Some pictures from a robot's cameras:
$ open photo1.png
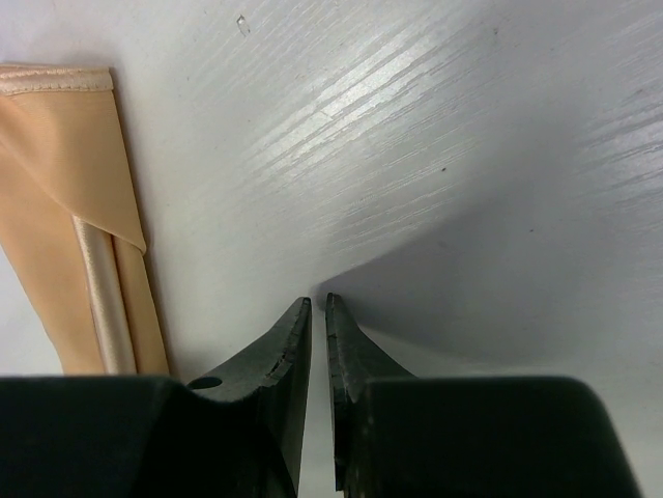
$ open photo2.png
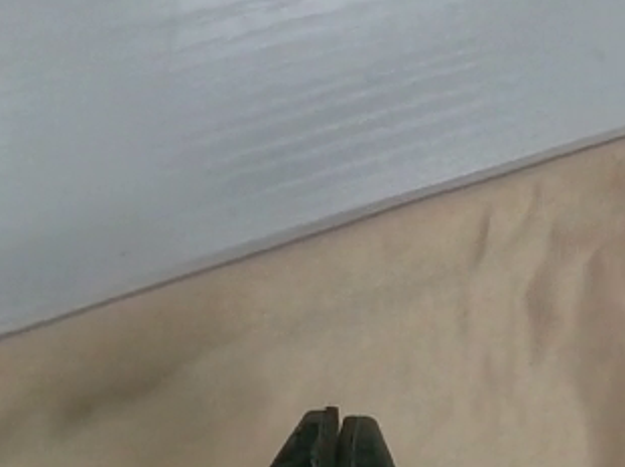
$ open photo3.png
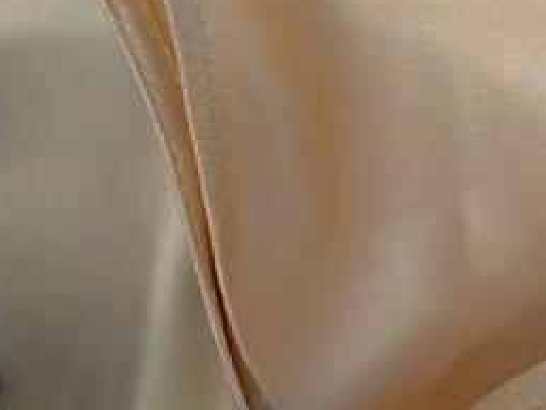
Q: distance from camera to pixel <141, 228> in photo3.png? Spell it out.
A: twenty-three centimetres
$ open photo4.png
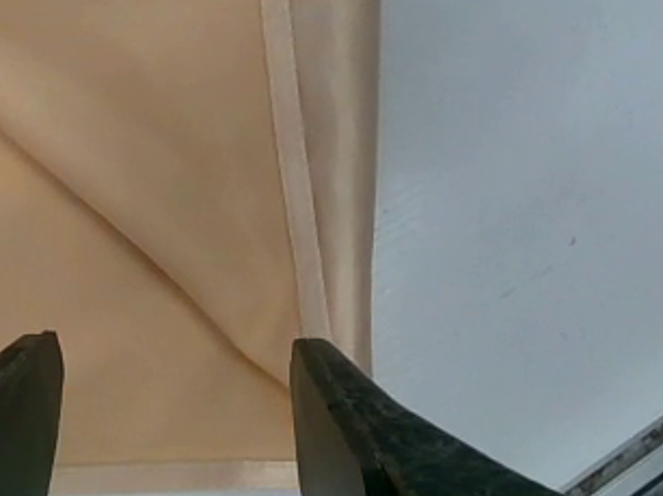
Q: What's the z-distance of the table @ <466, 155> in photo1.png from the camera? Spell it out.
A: eleven centimetres
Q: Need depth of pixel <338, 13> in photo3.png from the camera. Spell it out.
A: twenty centimetres
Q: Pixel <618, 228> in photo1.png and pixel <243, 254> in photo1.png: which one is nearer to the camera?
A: pixel <618, 228> in photo1.png
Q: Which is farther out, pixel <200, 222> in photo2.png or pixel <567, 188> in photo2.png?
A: pixel <567, 188> in photo2.png
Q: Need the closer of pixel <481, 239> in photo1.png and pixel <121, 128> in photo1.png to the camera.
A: pixel <481, 239> in photo1.png
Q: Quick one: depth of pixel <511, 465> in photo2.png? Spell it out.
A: twenty-two centimetres
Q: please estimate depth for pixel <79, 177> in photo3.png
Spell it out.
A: twenty-four centimetres
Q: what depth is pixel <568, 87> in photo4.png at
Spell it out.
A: twenty-nine centimetres
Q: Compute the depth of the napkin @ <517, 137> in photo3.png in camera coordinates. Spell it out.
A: twenty centimetres
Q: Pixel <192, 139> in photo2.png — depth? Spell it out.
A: eighteen centimetres
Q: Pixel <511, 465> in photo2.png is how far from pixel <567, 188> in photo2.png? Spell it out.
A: eight centimetres
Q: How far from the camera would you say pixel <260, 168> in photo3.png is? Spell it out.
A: twenty centimetres
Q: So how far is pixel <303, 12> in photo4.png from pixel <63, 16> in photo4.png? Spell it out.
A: seven centimetres
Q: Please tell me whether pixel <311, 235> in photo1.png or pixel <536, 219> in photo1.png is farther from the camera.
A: pixel <311, 235> in photo1.png
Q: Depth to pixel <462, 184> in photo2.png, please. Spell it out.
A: twenty centimetres
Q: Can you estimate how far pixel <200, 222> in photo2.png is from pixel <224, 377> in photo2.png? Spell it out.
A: four centimetres
